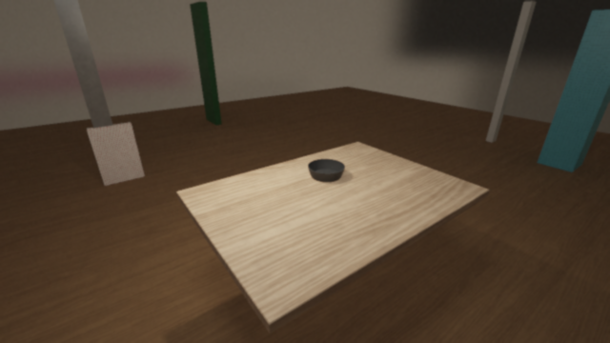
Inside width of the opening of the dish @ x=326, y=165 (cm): 13.8 centimetres
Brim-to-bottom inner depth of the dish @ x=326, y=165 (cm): 4.0 centimetres
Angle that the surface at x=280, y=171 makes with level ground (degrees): 0 degrees
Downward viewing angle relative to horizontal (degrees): 25 degrees
